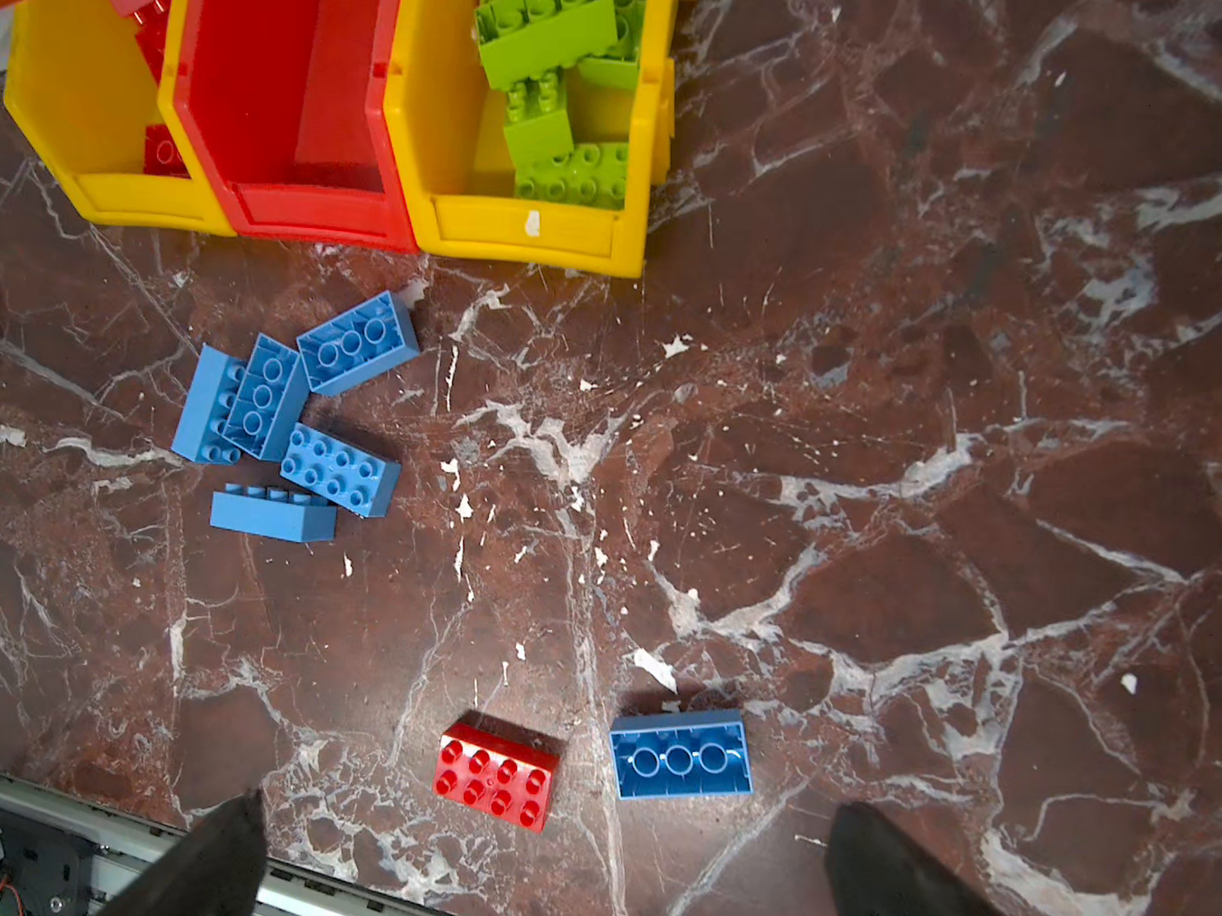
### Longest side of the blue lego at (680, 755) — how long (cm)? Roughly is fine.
Along its longest axis, the blue lego at (680, 755) measures 7 centimeters.

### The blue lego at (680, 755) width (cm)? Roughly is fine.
Edge to edge, the blue lego at (680, 755) spans 4 centimeters.

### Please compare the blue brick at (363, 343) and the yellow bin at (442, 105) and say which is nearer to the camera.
From the camera's viewpoint, the closer of the blue brick at (363, 343) and the yellow bin at (442, 105) is the yellow bin.

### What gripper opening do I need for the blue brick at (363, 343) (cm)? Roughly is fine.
Width-wise, the blue brick at (363, 343) comes in at 4 centimeters.

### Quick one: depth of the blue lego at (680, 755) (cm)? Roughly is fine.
From the viewpoint of this photo, the blue lego at (680, 755) is 28 centimeters away.

